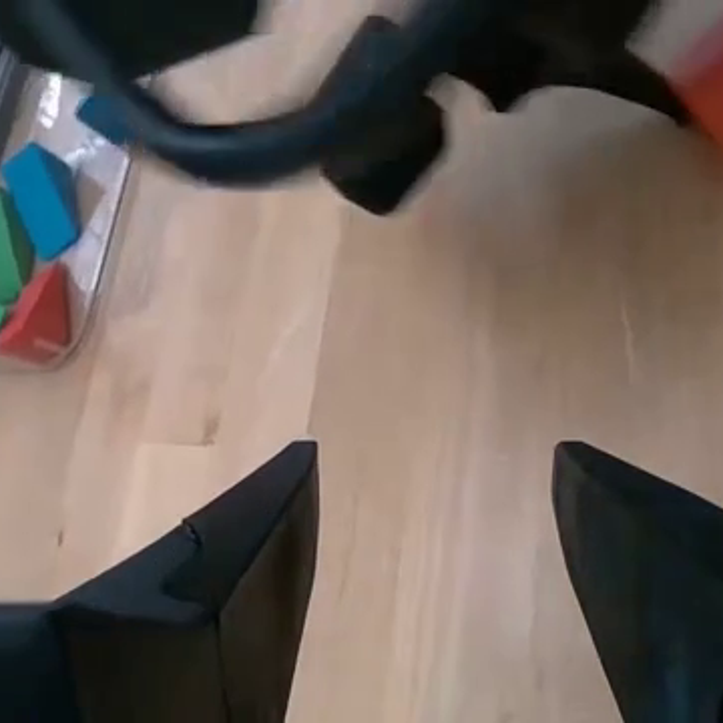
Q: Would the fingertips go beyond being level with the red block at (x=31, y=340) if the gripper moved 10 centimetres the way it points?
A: Nope
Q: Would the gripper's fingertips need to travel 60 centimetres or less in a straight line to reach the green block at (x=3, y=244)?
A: Yep
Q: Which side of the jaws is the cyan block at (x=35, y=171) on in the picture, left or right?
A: left
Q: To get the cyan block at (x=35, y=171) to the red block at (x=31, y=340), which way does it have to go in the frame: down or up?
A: down
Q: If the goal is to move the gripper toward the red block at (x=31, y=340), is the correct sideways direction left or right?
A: left
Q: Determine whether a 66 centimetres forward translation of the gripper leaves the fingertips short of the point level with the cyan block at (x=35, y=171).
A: Nope
